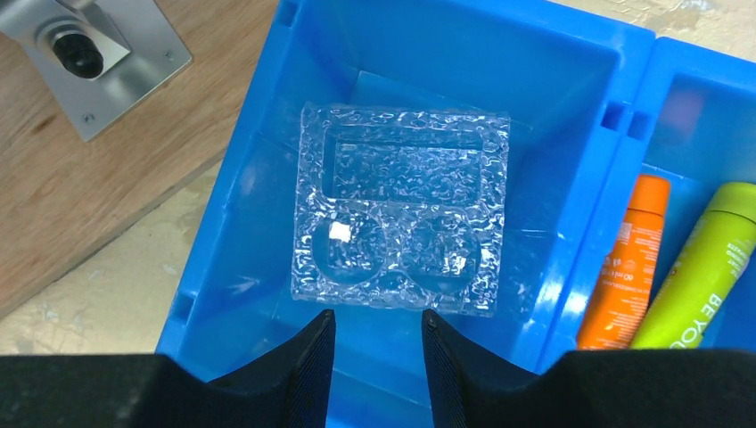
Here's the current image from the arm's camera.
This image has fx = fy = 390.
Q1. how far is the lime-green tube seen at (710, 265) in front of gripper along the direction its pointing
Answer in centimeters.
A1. Approximately 5.8 cm.

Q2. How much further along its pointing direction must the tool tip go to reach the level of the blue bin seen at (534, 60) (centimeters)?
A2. Approximately 9.4 cm.

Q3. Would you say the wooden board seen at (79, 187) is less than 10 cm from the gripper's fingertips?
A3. No.

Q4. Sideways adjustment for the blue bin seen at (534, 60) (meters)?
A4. 0.072 m right.

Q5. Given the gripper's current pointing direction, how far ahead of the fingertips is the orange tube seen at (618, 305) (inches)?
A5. Approximately 1.9 in.

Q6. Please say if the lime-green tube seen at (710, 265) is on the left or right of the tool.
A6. Right.

